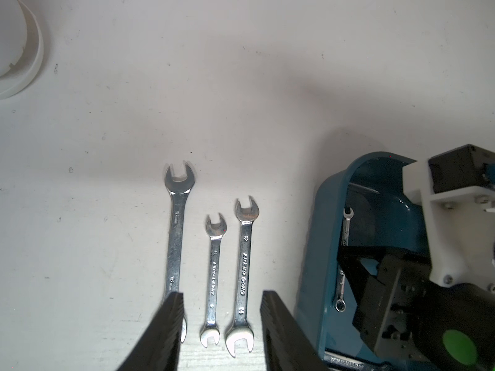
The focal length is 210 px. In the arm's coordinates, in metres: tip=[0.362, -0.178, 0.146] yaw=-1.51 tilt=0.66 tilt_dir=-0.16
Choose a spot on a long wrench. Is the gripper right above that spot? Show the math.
Long wrench: at (339, 302)
Spot straight below the gripper: (203, 253)
Offset right in the picture ≈ 0.140 m
Offset up in the picture ≈ -0.045 m
Picture right, in the arm's axes = (cos(yaw), sin(yaw)) = (cos(-1.51), sin(-1.51)) = (0.061, -0.998)
Picture up, in the arm's axes = (-sin(yaw), cos(yaw)) = (0.998, 0.061)
Move = offset right × picture right + offset up × picture up = 0.140 × (0.061, -0.998) + (-0.045) × (0.998, 0.061) = (-0.036, -0.142) m
New position = tip + move = (0.362, -0.178) + (-0.036, -0.142) = (0.326, -0.320) m
Distance to move = √((-0.036)² + (-0.142)²) = 0.146 m
Lined up (within 0.02 m)? 0.146 ≥ 0.02, so no
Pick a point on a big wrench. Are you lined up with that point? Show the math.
Big wrench: at (178, 188)
Spot straight below the gripper: (203, 253)
Offset right in the picture ≈ -0.029 m
Offset up in the picture ≈ 0.066 m
Picture right, in the arm's axes = (cos(yaw), sin(yaw)) = (cos(-1.51), sin(-1.51)) = (0.061, -0.998)
Picture up, in the arm's axes = (-sin(yaw), cos(yaw)) = (0.998, 0.061)
Move = offset right × picture right + offset up × picture up = -0.029 × (0.061, -0.998) + 0.066 × (0.998, 0.061) = (0.064, 0.033) m
New position = tip + move = (0.362, -0.178) + (0.064, 0.033) = (0.426, -0.145) m
Distance to move = √(0.064² + 0.033²) = 0.072 m
Lined up (within 0.02 m)? 0.072 ≥ 0.02, so no
